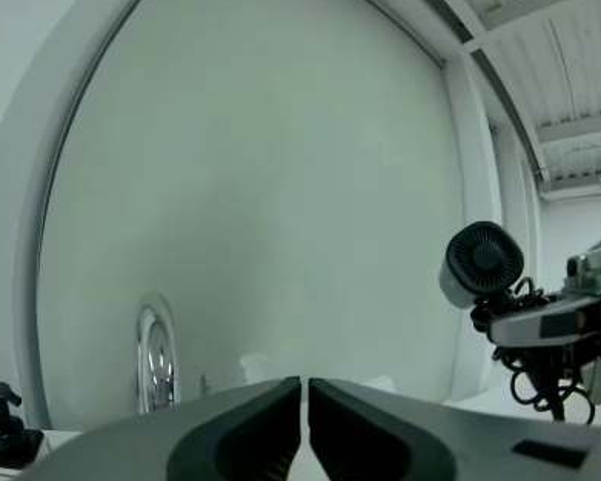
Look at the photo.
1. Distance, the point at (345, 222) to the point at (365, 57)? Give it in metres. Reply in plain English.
Straight-line distance, the point at (345, 222) to the point at (365, 57): 0.751 m.
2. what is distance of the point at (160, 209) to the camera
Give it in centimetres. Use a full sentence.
From the lens, the point at (160, 209) is about 42.4 cm away.
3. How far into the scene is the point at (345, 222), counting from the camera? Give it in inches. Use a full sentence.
The z-distance from the camera to the point at (345, 222) is 25.8 in.
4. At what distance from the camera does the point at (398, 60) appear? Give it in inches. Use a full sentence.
The camera is separated from the point at (398, 60) by 38.8 in.
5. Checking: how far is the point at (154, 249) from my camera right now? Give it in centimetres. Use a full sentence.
Seen from the camera, the point at (154, 249) lies at a depth of 41.1 cm.
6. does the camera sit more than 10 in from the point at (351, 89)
yes
